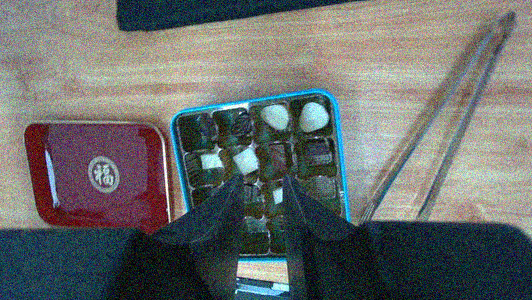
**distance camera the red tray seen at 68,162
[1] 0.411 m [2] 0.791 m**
1

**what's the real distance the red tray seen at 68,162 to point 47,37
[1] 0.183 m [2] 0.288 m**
1

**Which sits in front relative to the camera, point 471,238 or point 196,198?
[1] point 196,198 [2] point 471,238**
2

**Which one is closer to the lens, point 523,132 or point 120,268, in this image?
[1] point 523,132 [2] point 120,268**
2

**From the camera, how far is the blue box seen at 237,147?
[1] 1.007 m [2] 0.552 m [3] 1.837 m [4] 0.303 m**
4

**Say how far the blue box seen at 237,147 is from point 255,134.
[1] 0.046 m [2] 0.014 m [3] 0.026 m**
3

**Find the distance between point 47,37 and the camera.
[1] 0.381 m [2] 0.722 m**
1

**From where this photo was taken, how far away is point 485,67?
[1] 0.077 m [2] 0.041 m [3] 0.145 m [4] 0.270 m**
4

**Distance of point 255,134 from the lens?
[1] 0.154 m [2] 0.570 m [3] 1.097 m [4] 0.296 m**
4

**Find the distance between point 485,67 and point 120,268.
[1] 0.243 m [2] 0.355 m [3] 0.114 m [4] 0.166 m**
2

